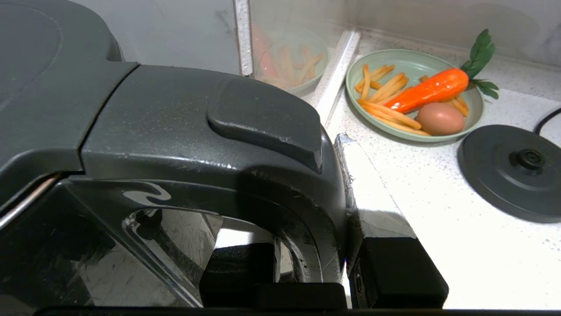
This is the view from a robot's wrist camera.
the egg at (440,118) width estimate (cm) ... 6.1
